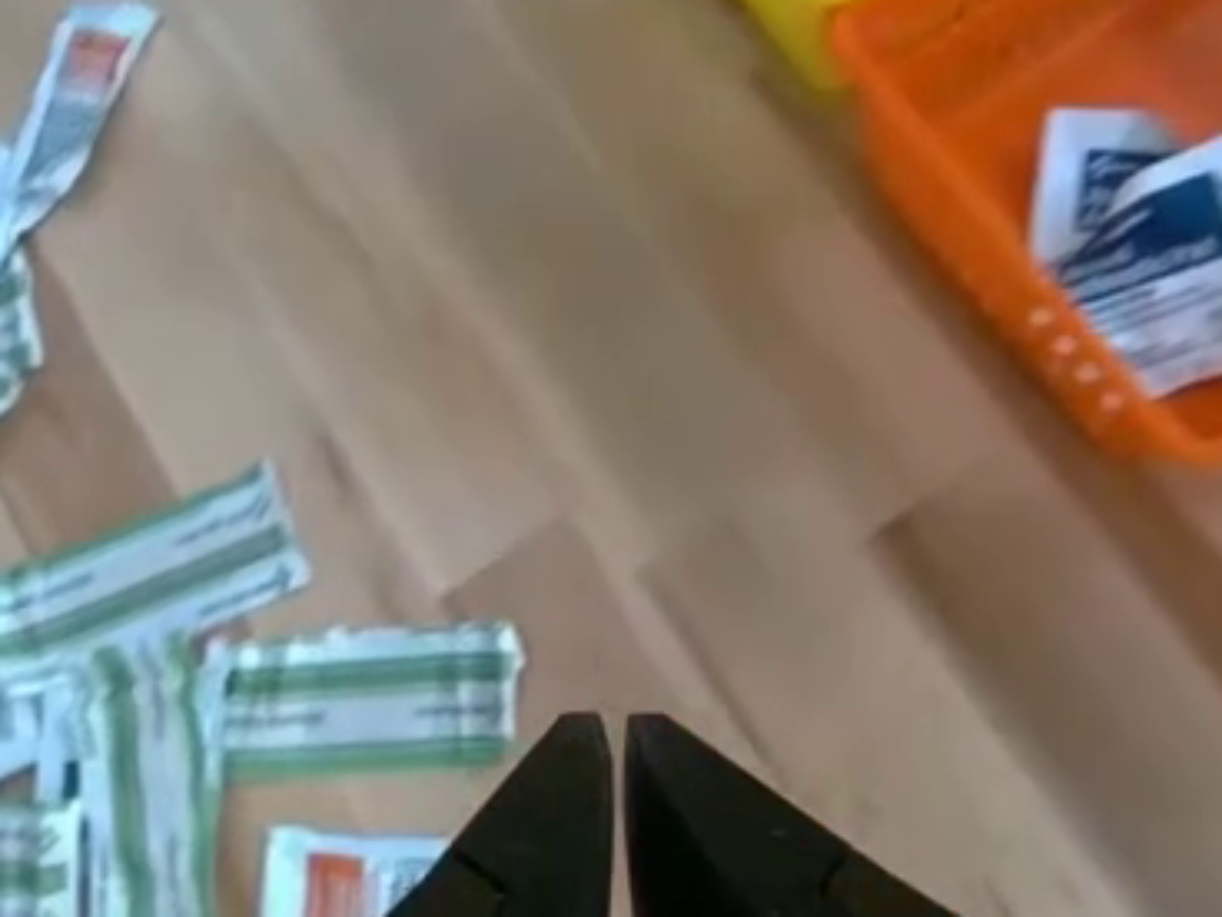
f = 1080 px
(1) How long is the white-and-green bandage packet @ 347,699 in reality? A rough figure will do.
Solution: It's 3 inches long.
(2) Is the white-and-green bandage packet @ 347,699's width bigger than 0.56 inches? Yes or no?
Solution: yes
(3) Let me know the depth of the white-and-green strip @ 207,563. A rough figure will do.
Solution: Around 11 inches.
